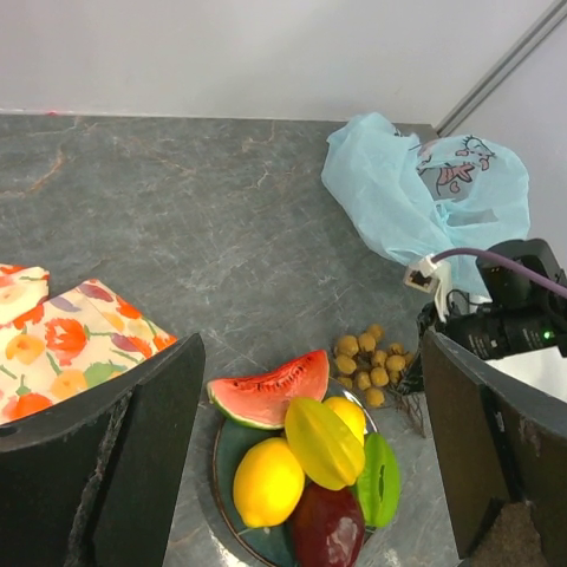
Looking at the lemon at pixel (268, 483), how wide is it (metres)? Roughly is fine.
0.07m

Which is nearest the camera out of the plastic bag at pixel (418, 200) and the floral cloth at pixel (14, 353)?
the floral cloth

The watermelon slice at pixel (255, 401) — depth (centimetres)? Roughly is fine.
48cm

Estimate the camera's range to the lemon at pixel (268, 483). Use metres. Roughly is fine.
0.43m

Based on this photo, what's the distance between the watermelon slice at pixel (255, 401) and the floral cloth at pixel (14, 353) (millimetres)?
226mm

